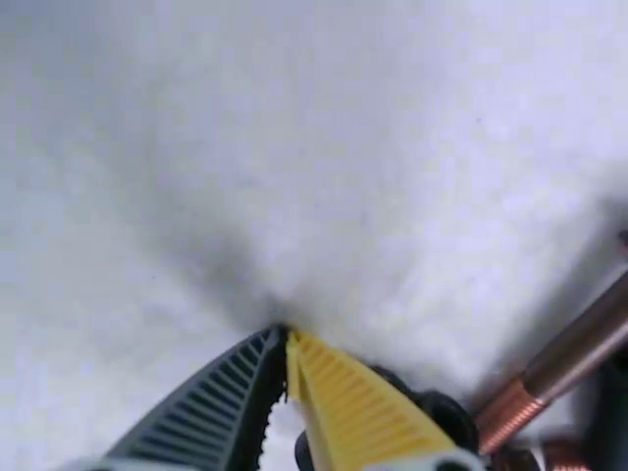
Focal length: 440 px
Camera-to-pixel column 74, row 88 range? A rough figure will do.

Close to 96 millimetres.

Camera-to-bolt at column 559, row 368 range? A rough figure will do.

Close to 104 millimetres.

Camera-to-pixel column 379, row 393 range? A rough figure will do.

Close to 95 millimetres.

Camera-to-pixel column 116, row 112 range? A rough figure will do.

Close to 97 millimetres.

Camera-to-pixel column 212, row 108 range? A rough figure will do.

Close to 93 millimetres.

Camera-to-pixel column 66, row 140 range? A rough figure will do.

Close to 102 millimetres.

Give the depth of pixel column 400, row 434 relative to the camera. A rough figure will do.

The camera is 85 millimetres from pixel column 400, row 434.

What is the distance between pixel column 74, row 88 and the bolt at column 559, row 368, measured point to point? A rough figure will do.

Estimated: 126 millimetres.

